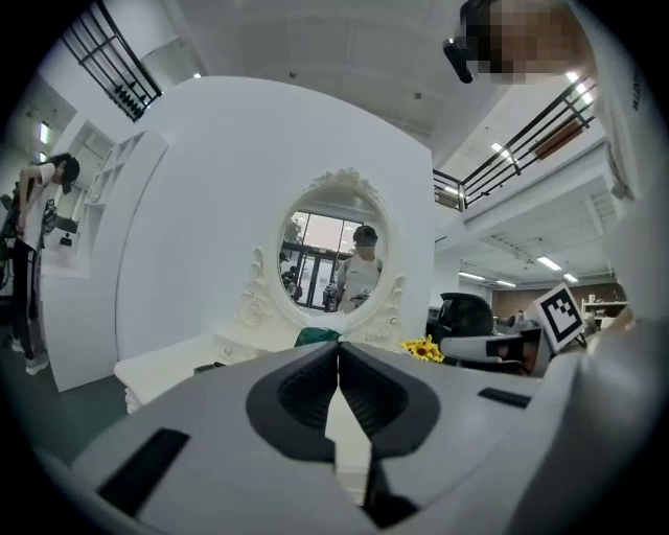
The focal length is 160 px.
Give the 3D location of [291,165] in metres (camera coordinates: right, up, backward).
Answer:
(-0.214, 0.478, -0.656)

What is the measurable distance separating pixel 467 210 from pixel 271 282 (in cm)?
338.3

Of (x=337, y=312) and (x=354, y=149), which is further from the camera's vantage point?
(x=354, y=149)

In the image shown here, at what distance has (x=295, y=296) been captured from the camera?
626 millimetres

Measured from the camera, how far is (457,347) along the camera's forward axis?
0.502 ft

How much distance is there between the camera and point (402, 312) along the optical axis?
63.9 cm

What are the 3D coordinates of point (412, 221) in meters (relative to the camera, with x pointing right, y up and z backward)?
(0.360, 0.218, -0.693)

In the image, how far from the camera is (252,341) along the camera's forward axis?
1.512ft

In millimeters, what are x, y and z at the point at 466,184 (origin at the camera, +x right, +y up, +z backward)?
(2845, 1803, -2638)

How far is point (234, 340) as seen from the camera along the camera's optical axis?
432 millimetres

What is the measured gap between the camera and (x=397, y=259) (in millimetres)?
621

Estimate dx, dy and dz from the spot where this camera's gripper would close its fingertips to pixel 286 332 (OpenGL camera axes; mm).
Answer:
(-197, -200, -453)

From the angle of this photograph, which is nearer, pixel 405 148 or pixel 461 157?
pixel 405 148

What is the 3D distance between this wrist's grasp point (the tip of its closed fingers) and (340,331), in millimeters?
446

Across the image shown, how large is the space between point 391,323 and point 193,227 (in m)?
0.975

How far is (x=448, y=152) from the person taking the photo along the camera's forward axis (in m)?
3.172

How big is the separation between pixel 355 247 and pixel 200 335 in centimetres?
76.7

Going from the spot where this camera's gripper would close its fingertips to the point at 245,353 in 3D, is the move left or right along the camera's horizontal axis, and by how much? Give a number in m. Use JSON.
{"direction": "left", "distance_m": 0.306}

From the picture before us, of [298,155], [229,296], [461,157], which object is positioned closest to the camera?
[229,296]

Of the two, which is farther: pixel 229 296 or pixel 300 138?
pixel 300 138

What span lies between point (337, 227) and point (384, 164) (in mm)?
430

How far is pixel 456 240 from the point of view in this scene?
2.679 metres

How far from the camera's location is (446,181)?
2671 millimetres

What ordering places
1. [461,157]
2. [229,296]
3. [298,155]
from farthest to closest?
[461,157] > [298,155] > [229,296]

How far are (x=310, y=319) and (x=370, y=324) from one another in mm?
231

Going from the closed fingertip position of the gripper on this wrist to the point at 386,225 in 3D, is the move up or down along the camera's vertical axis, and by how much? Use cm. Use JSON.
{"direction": "up", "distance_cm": 23.0}

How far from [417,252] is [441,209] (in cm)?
254.6
